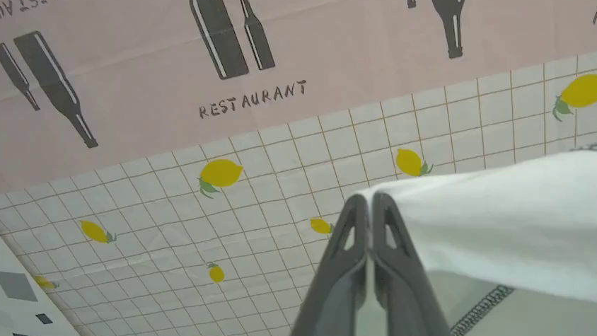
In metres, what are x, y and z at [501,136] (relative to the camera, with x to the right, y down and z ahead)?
(0.320, -0.051, 0.512)

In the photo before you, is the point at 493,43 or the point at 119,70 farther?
the point at 119,70

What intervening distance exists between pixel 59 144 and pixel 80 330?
1.517 ft

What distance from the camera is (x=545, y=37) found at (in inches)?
17.55

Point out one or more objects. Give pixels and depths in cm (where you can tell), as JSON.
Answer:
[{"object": "garment", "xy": [585, 235]}, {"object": "backdrop panel", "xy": [301, 171], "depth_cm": 58.9}]

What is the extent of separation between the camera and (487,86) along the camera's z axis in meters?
0.487

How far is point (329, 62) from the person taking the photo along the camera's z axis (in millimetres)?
510

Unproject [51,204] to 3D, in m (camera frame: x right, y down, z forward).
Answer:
(-0.439, 0.067, 0.687)

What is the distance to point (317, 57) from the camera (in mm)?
510

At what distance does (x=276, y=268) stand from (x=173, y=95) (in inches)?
14.09

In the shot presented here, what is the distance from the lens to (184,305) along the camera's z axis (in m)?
0.760

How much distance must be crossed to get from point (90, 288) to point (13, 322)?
0.253 meters

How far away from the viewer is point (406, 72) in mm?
498

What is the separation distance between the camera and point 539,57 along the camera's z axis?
458mm

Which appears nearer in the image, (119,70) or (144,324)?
(119,70)

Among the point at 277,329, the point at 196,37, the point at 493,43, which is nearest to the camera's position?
the point at 493,43

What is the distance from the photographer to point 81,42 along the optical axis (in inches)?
21.75

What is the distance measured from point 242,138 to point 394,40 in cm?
27.6
